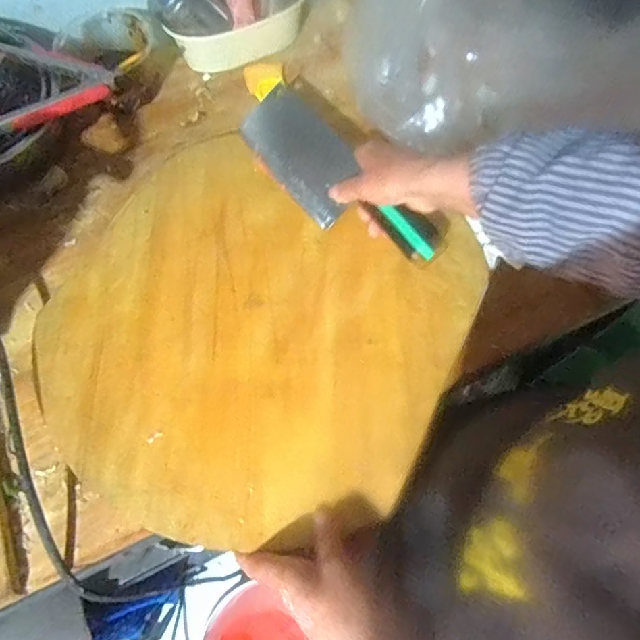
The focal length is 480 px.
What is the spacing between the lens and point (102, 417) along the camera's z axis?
407 mm

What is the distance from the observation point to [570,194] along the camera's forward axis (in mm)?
323

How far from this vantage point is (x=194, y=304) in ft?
1.48

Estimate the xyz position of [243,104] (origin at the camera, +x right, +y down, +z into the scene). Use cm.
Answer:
(-8.9, -25.2, 56.4)

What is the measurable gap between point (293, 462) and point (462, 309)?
206 mm

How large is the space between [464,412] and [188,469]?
0.25m

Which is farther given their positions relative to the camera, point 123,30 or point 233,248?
point 123,30

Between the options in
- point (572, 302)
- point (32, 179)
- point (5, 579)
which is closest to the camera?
point (5, 579)

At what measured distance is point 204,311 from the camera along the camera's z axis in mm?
449

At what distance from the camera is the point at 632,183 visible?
0.30m

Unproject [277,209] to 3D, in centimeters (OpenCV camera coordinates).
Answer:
(-4.4, -11.3, 49.5)

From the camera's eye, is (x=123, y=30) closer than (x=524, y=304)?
No

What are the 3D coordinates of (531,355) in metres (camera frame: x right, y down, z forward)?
(0.198, 0.033, 0.453)

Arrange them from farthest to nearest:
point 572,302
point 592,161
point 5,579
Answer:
point 572,302 → point 5,579 → point 592,161

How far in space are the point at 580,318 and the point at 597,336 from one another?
0.071 ft

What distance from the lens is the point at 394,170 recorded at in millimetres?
419

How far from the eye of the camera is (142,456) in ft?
1.29

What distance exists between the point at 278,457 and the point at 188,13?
1.552ft

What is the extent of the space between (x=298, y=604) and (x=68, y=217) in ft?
1.42

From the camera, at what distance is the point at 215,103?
1.857 ft

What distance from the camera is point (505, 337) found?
0.46 meters

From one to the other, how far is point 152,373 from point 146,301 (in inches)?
2.89

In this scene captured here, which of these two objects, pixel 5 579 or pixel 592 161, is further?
pixel 5 579
